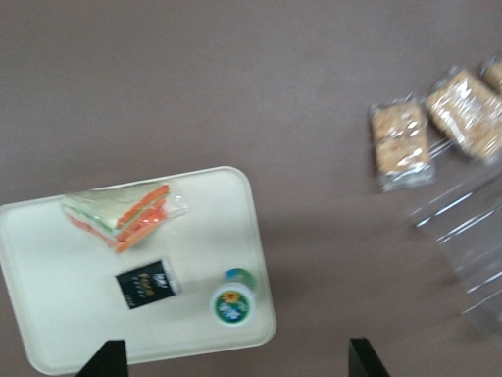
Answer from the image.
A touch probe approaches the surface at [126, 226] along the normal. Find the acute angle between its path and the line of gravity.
Approximately 73°
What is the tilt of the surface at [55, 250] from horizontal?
Approximately 0°
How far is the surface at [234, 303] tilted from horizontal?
Approximately 9°
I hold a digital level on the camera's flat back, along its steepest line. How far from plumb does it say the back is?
Approximately 83°
